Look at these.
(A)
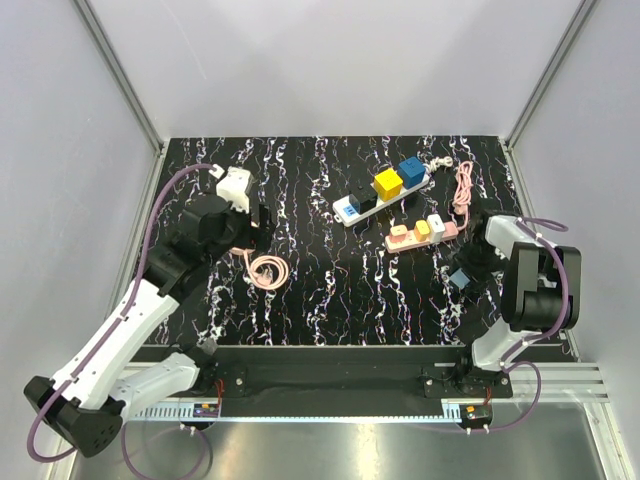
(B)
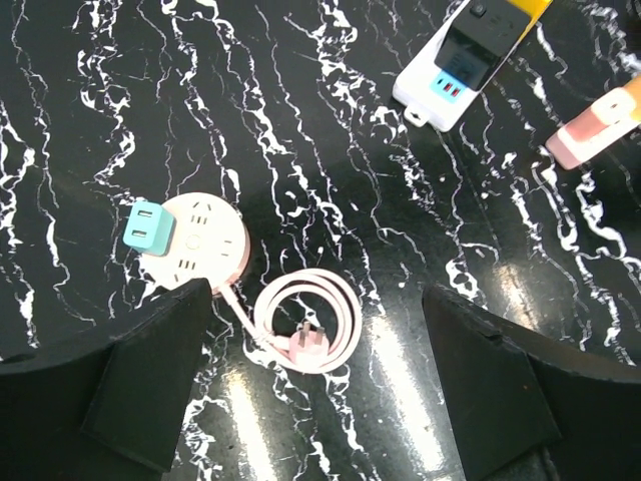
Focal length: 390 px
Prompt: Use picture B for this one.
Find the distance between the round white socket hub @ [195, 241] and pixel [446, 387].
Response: 301 millimetres

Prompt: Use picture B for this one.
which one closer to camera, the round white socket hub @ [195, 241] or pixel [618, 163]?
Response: The round white socket hub @ [195, 241]

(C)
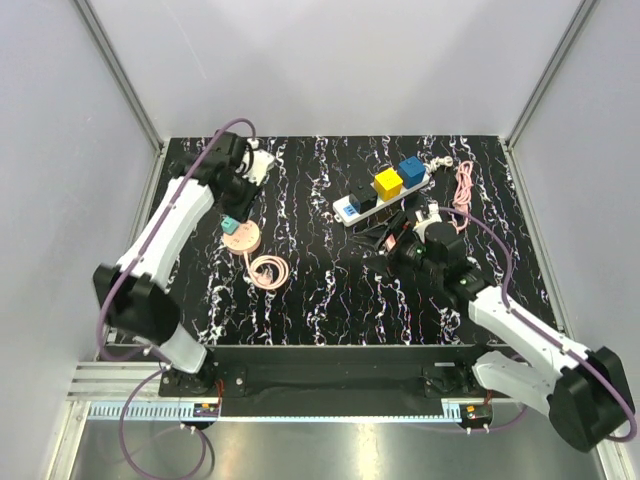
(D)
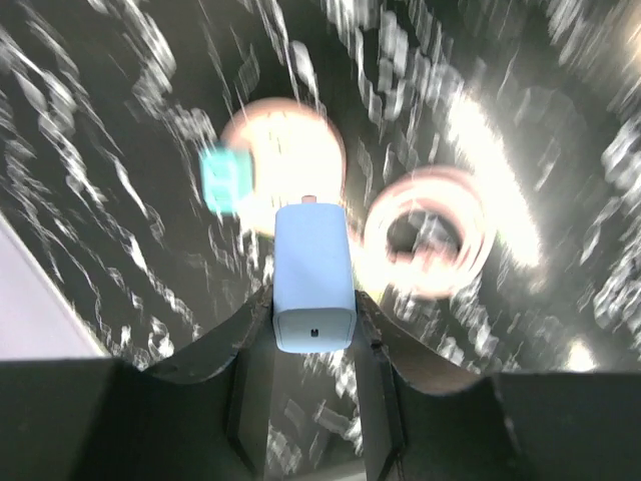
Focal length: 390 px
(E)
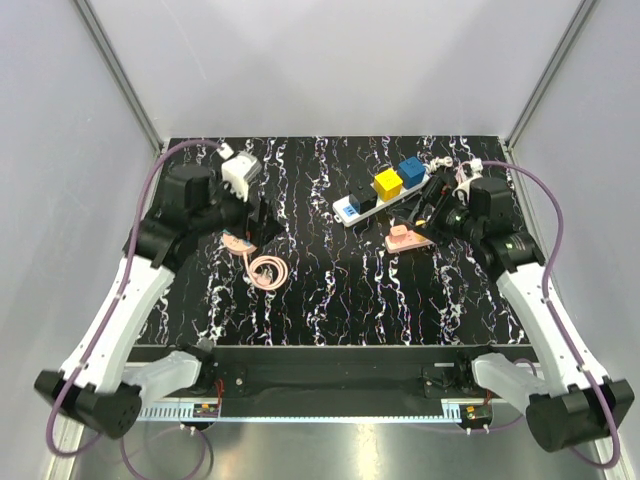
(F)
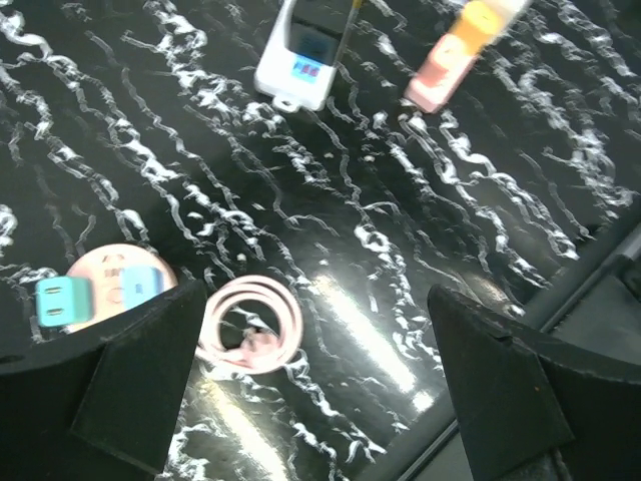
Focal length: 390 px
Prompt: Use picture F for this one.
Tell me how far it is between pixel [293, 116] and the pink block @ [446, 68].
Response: 178 millimetres

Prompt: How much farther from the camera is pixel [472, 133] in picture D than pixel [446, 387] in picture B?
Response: 180 millimetres

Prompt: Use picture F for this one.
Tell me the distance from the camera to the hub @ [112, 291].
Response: 373 millimetres

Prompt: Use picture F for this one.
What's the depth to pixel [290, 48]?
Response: 433 millimetres

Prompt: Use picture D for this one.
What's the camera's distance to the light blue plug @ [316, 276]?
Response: 125 millimetres

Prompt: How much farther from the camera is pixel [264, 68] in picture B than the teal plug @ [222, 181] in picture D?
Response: 181 millimetres

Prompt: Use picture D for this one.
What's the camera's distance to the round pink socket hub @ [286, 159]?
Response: 306 millimetres

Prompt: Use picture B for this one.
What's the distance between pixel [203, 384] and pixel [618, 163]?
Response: 507 millimetres

